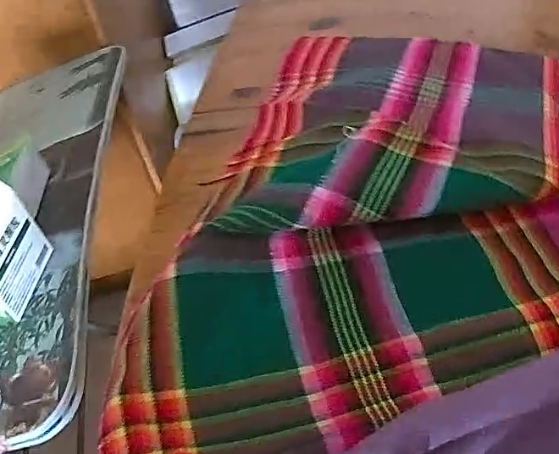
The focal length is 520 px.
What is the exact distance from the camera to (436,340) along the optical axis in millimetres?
160

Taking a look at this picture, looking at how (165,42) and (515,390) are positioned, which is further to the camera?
(165,42)

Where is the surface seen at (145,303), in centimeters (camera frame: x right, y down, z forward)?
(-4.5, 2.4, 16.7)

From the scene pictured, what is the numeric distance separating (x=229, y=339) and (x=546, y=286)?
11.2 centimetres

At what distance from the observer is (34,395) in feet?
1.083

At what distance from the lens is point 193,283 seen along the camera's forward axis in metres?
0.167

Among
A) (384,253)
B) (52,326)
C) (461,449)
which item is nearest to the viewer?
(461,449)

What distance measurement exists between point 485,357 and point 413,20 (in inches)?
10.90

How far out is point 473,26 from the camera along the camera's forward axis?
336 mm

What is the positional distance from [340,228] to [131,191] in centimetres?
81.4

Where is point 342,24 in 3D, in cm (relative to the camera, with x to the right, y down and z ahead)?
(4.0, -14.9, 35.6)

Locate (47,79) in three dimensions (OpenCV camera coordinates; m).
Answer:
(-0.352, -0.235, 0.711)

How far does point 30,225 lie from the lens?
398 mm

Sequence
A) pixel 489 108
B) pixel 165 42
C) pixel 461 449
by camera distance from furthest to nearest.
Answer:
pixel 165 42 > pixel 489 108 > pixel 461 449

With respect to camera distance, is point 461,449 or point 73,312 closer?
point 461,449

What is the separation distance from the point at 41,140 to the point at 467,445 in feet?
1.947

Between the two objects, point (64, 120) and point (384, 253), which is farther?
point (64, 120)

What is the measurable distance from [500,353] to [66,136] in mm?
544

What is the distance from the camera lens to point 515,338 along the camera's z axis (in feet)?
0.510

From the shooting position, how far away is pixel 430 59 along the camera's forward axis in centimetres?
26.8

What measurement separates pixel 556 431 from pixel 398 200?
0.093 meters

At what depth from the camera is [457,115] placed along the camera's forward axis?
22.3 centimetres

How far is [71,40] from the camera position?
726 mm
